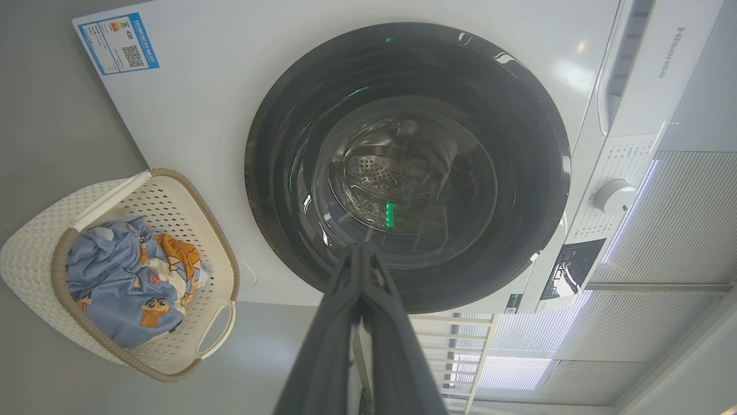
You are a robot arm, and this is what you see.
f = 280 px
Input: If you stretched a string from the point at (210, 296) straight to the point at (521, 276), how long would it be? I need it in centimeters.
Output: Looks like 57.6cm.
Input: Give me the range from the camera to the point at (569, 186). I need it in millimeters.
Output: The point at (569, 186) sits about 379mm away.
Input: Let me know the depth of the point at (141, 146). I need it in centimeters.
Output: 47.0cm from the camera.
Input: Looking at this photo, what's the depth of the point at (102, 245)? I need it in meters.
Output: Looks like 0.382m.
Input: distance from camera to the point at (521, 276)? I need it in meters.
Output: Roughly 0.519m.
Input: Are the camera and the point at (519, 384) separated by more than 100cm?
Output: yes
